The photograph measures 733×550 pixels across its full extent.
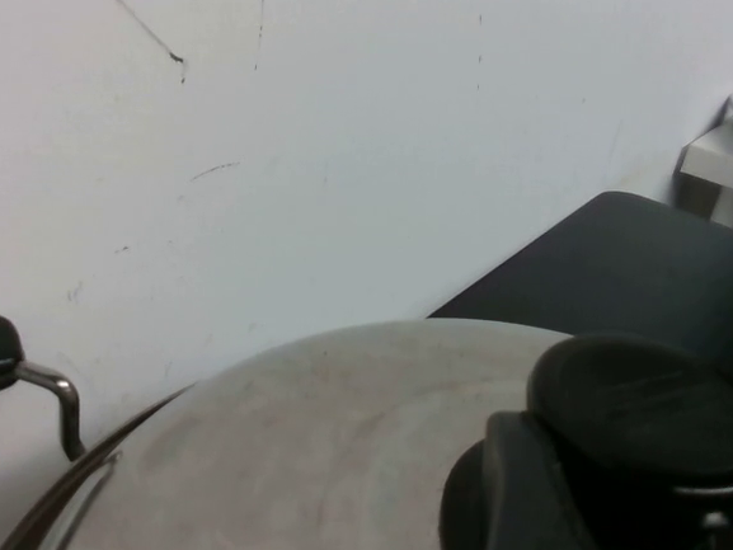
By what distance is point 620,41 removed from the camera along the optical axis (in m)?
0.519

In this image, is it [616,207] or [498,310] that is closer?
[498,310]

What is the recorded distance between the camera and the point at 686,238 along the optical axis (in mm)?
665

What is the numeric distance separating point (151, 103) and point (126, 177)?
2.8 cm

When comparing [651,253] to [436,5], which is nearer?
[436,5]

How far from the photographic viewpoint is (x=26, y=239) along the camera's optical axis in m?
0.252

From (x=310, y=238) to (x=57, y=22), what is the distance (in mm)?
163

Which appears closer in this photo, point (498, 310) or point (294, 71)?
point (294, 71)

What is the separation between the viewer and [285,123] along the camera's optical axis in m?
0.316

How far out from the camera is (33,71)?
228 mm

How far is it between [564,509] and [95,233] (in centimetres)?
22.4

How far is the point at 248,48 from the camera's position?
283 mm

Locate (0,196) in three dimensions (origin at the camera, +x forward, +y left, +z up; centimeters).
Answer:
(23.9, 11.4, 2.5)

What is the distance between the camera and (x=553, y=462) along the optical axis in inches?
3.77

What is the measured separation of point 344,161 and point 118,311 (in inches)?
4.93

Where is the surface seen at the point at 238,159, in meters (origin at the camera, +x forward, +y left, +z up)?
(0.305, 0.051, 0.046)

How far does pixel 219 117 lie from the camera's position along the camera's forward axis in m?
0.288

